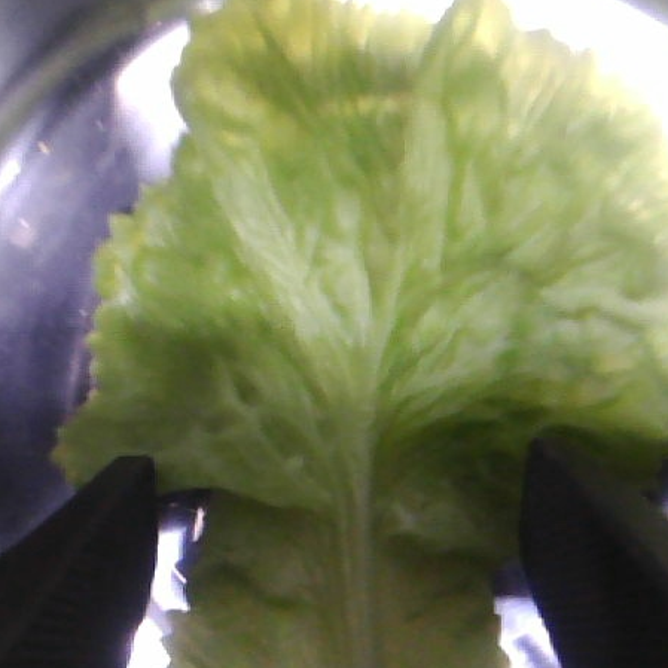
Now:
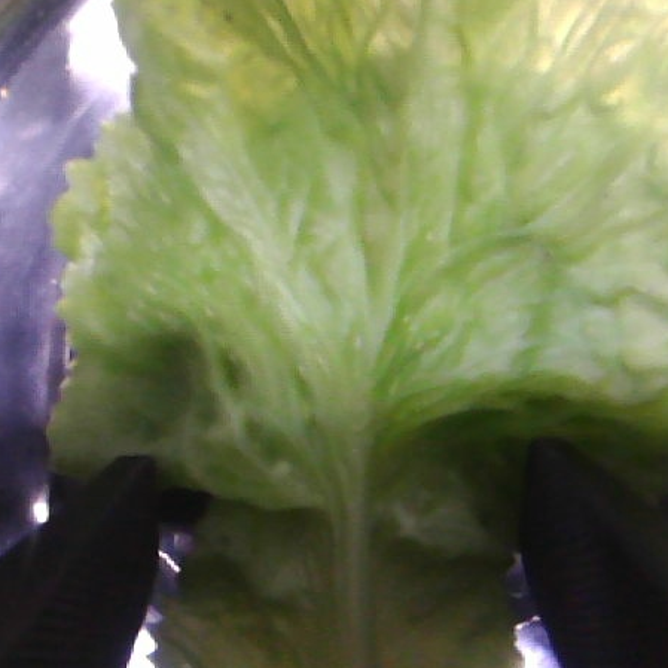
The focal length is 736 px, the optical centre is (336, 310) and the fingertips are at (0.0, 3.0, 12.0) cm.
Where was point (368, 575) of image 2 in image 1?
[372, 567]
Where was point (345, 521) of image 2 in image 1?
[352, 513]
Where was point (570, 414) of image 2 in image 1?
[547, 423]
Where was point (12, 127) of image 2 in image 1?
[50, 177]
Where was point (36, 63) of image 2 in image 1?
[74, 123]
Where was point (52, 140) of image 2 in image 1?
[84, 188]
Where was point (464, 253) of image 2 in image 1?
[453, 277]
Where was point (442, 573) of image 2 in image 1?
[435, 573]
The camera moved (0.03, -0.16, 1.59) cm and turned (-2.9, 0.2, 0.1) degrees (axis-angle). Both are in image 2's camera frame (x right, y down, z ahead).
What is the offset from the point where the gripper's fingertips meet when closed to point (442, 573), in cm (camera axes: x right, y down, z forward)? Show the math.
Same point in image 1: (435, 573)
Lens distortion: small
Corrected for the turn = (435, 573) rotated by (2.9, -0.2, -0.1) degrees = (431, 531)
Shift in y = 531 - 573 = -42 px
Pixels from centre = 531 - 310 = 221 px
Depth = (focal length * move down - pixels from centre * move ahead) / shift = (736 * (-0.16) - 221 * 1.59) / (-42) = (-117.76 - 351.39) / (-42) = -469.15 / (-42) = 11.2 cm
Right of the camera = (x - centre x) * depth / focal length = (442 - 336) * 11.2 / 736 = 1.6 cm
Down from the camera = (y - centre y) * depth / focal length = (573 - 310) * 11.2 / 736 = 4.0 cm
From the fingertips = (right, down, depth) - fingertips = (1.6, 4.0, 11.2) - (0.0, 3.0, 12.0) = (1.6, 1.0, -0.8) cm
Would closing now pinch that exact spot? yes
